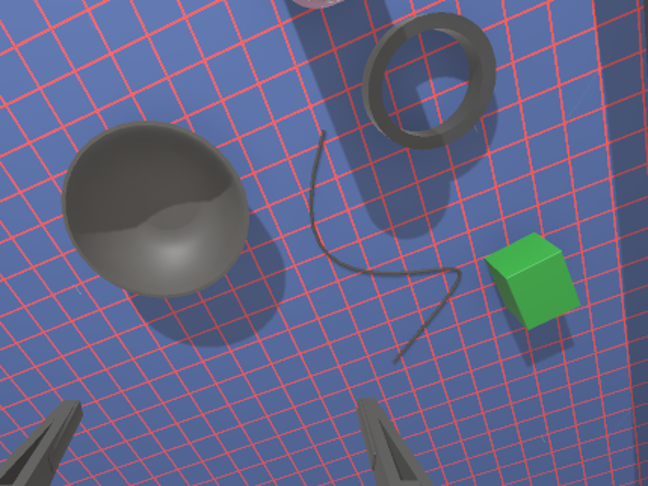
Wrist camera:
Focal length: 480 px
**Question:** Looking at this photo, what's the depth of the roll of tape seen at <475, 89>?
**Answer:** 0.375 m.

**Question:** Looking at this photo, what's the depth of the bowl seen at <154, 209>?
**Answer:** 0.421 m.

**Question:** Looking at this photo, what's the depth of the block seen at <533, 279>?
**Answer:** 0.418 m.

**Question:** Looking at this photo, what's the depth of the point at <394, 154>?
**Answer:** 0.410 m.

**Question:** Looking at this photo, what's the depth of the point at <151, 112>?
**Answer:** 0.389 m.

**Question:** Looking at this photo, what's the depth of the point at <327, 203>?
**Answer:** 0.427 m.

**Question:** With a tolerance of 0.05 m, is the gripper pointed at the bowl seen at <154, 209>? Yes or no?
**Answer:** No.

